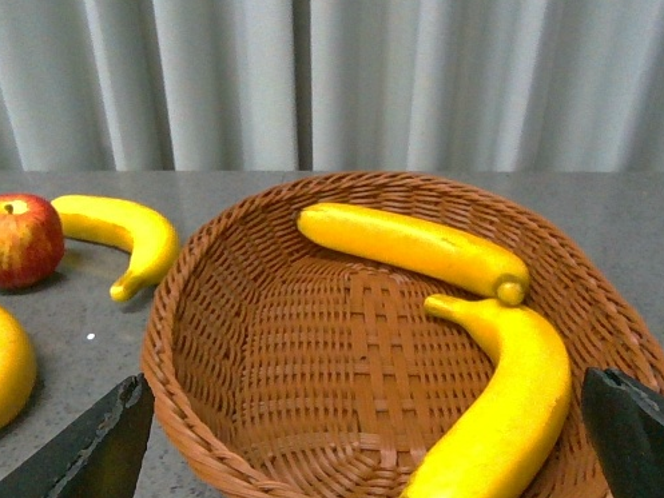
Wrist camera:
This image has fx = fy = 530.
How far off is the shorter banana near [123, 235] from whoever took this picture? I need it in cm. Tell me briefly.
About 44.7 centimeters from the camera.
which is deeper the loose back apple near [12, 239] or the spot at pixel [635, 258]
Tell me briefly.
That's the spot at pixel [635, 258].
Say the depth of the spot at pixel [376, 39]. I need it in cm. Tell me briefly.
About 61.5 centimeters from the camera.
